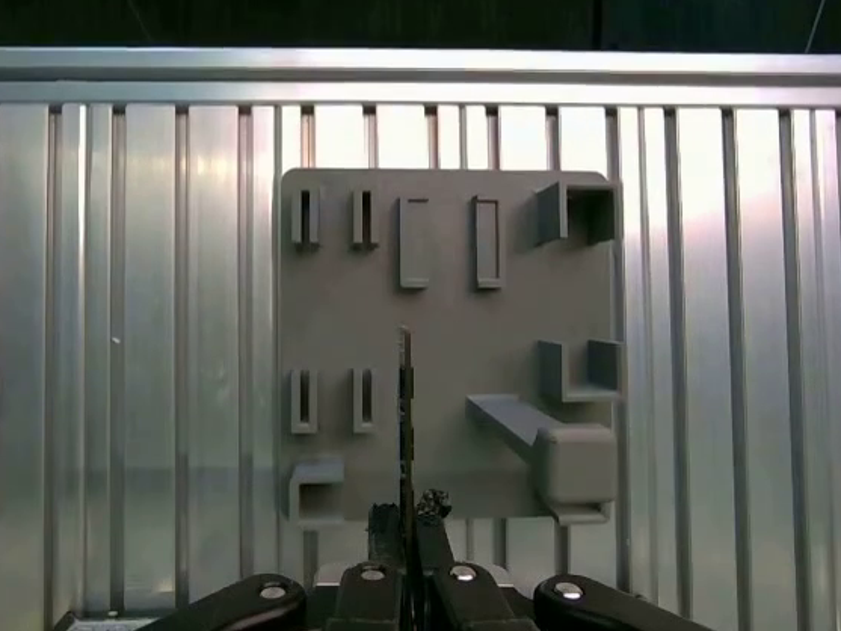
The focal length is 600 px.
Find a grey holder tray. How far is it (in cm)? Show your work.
Position in the image: (486, 261)
Edge pixels: (281, 347), (621, 347)
Size in pixels = 621 − 281 = 340 px
Physical size ≈ 20.0 cm
Depth = focal length × physical size ÷ size in pixels = 600 × 20.0 ÷ 340 = 35.3 cm
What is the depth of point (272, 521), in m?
0.37
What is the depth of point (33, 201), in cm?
36.8
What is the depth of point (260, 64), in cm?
37.9
